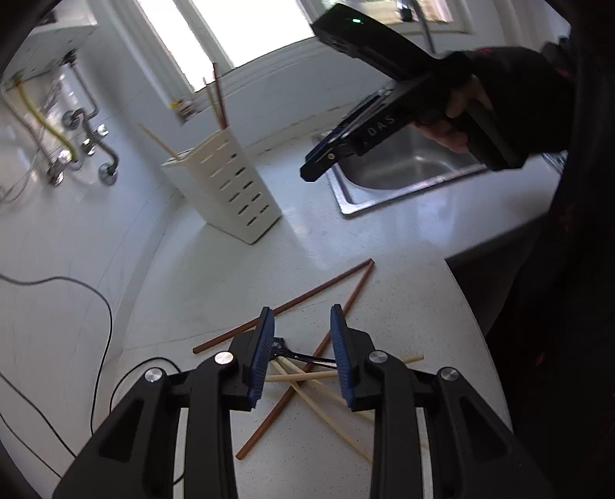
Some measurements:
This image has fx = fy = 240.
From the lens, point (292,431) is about 0.17m away.
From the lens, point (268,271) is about 0.31m away.
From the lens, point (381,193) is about 0.33m away.
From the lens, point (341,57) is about 0.48m away.
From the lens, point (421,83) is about 0.11m away.
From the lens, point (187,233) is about 0.51m away.
